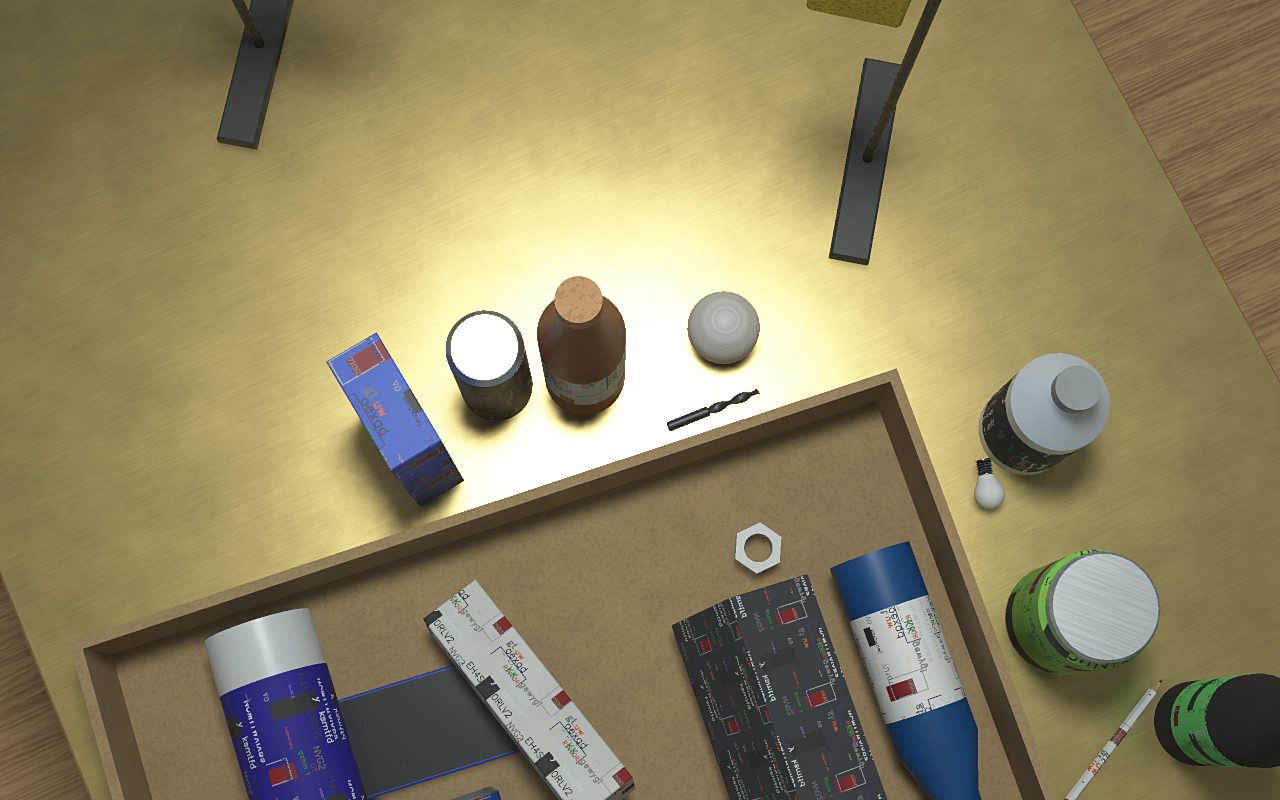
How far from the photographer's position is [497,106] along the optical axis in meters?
1.371

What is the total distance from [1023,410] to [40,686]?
1.219 metres

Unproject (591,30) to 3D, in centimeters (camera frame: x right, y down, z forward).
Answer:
(-3.8, -28.6, 138.4)

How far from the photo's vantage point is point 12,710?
1950 mm

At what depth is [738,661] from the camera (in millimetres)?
1192

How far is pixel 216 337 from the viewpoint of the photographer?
1334 millimetres

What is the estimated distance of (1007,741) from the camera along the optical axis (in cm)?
126.1

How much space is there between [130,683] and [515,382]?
35.8 centimetres

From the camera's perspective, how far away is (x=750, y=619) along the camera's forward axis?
1.186 meters

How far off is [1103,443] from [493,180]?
0.498 m

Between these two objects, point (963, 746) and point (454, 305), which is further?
point (454, 305)

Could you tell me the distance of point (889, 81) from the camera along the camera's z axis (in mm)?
1367

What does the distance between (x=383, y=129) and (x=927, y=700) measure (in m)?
0.587

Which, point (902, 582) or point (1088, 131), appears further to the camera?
point (1088, 131)

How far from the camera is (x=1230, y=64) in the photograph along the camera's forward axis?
6.926 feet

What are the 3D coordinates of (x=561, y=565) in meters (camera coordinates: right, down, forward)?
(-0.057, 0.120, 1.302)

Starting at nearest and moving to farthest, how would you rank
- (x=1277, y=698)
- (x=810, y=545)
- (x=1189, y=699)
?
(x=1277, y=698) < (x=1189, y=699) < (x=810, y=545)
